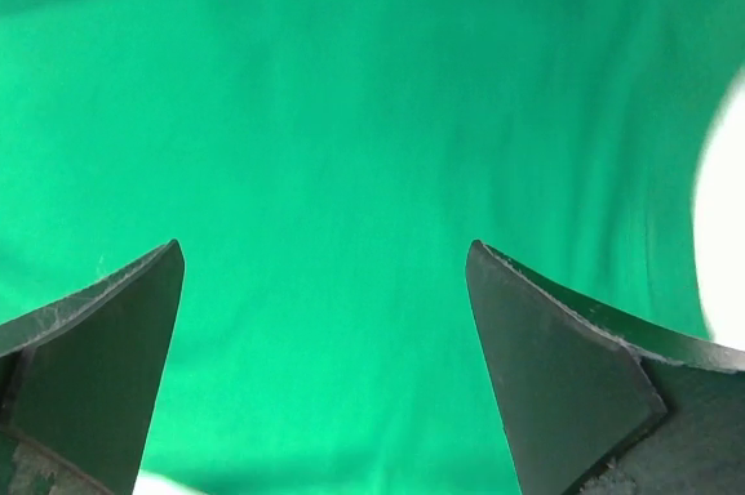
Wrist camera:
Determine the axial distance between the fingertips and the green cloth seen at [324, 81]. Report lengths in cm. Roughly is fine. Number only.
10
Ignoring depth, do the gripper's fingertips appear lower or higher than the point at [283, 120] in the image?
lower
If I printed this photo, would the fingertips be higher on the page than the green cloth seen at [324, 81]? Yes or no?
no
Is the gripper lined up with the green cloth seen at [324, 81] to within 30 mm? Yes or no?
yes
